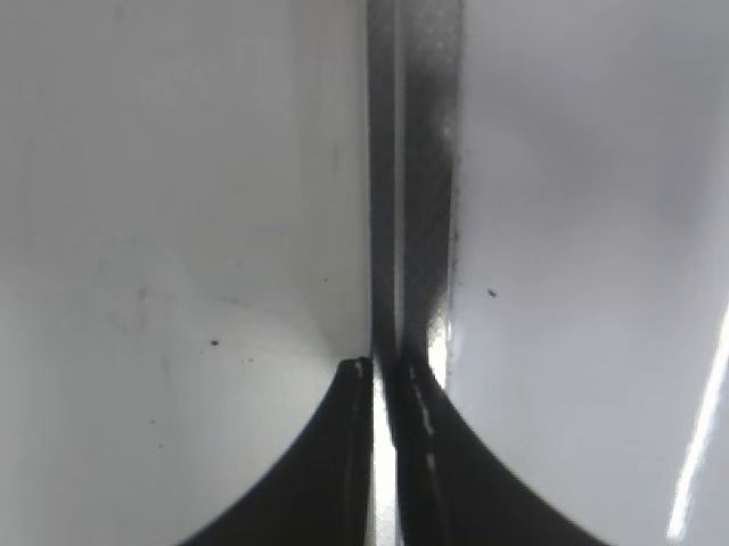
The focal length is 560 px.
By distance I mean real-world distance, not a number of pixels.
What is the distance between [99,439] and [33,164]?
69 millimetres

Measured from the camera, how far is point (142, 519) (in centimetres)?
15.1

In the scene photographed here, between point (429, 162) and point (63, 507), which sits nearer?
point (429, 162)

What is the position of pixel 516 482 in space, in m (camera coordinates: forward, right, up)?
(0.075, 0.020, -0.030)

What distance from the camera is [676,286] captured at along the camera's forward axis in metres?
0.12

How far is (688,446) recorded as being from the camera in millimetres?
137

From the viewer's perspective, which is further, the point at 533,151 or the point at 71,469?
the point at 71,469

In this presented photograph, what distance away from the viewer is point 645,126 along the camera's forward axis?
0.346 ft

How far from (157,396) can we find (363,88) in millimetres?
86

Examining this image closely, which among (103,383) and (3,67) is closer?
(3,67)

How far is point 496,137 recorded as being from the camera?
0.11 metres

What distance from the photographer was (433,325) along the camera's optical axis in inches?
4.87

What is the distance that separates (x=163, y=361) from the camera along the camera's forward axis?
129mm

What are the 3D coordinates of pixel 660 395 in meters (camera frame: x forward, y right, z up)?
(0.130, 0.068, -0.032)

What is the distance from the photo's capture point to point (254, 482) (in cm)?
14.5

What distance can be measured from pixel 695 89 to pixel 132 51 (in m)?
0.10

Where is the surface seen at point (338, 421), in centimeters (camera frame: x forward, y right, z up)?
(9.1, -0.4, -2.7)

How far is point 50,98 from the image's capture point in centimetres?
10.6

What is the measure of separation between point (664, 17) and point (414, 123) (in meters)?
0.05

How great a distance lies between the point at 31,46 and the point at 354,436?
0.294 feet

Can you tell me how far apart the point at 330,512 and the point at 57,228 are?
0.278ft
